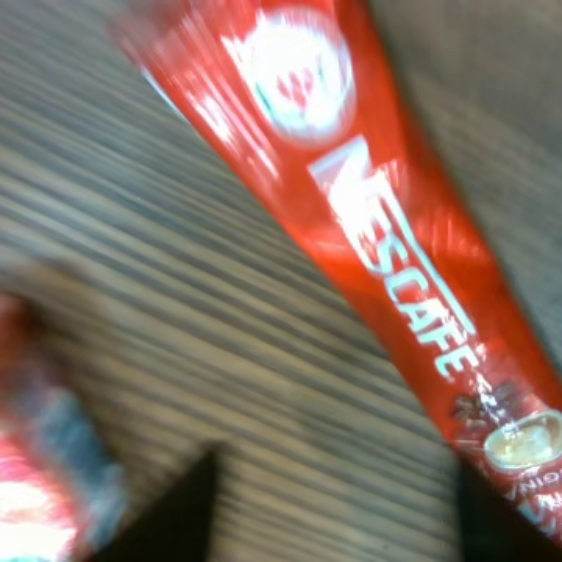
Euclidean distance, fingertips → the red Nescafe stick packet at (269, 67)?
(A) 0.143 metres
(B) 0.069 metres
(B)
